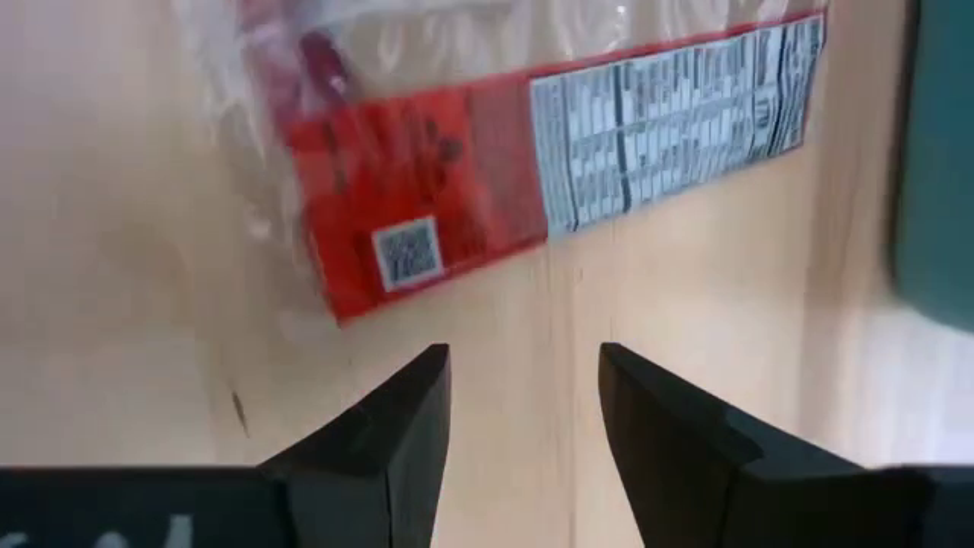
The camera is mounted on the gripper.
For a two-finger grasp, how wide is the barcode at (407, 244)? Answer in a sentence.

The physical width of the barcode at (407, 244) comes out to 0.5 in.

